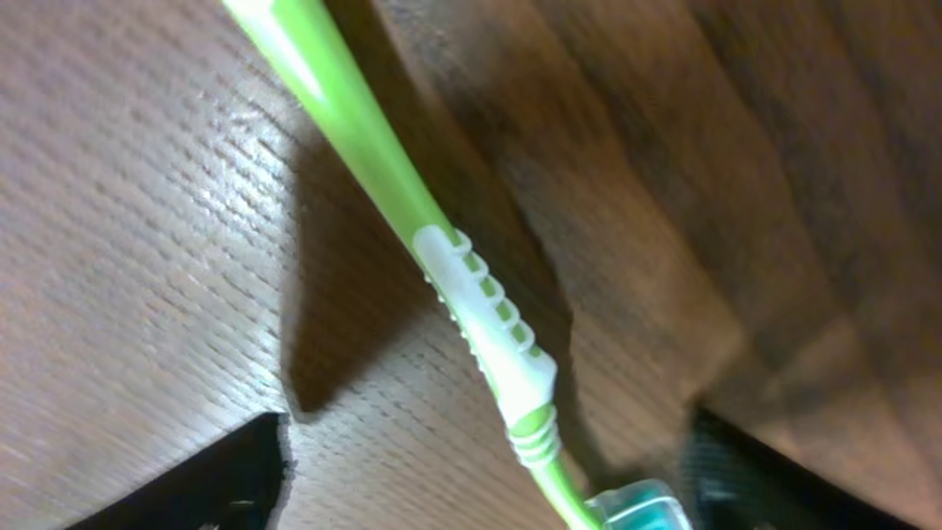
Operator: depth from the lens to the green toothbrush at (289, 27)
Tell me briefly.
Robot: Approximately 2.3 in.
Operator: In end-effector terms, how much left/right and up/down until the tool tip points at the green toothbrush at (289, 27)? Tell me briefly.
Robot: Translate 0.9 in to the left and 2.9 in up.
